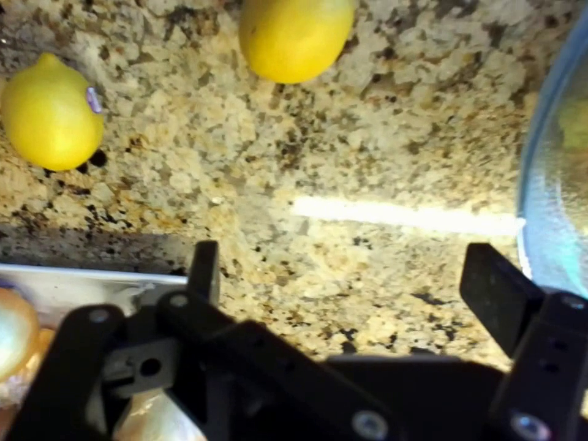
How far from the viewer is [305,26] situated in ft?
0.69

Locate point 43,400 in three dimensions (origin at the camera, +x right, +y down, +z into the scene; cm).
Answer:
(-4.5, 3.3, 7.8)

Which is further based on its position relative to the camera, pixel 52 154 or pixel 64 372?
pixel 52 154

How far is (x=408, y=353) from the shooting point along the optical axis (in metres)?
0.39

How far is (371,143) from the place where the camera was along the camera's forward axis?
0.30m

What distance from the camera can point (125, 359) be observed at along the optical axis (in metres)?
0.11

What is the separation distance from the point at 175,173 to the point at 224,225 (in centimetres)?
5.4

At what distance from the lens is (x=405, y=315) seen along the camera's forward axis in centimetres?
37.1

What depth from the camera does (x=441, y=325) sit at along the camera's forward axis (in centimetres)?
37.4

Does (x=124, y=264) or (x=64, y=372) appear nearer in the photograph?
(x=64, y=372)

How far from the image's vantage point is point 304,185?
31.7 cm

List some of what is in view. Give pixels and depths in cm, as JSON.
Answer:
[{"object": "stickered lemon", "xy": [52, 116], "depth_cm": 24.8}, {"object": "white plate", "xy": [66, 278], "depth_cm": 36.0}]

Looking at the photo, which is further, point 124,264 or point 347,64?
point 124,264

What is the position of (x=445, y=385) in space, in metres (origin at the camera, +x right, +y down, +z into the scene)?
(0.030, 0.033, 0.092)

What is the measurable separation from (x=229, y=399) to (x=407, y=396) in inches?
1.45

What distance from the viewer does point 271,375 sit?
8.2cm

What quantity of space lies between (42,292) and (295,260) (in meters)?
0.23

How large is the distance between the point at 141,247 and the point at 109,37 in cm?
16.2
